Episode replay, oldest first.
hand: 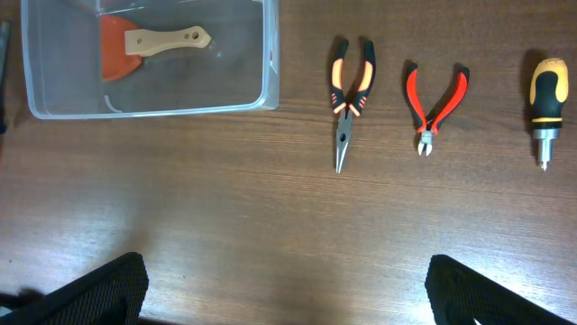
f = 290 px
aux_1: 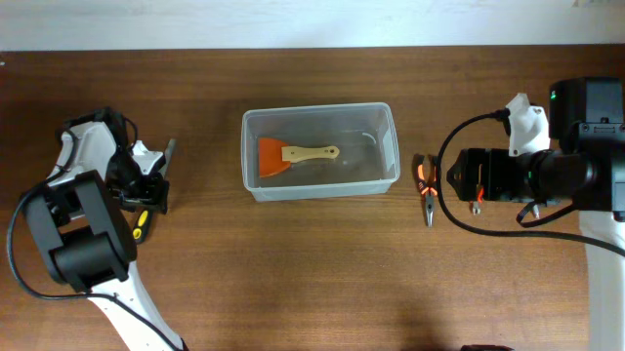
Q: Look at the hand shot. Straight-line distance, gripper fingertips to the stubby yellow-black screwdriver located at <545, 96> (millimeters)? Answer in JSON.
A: {"result_mm": 370}
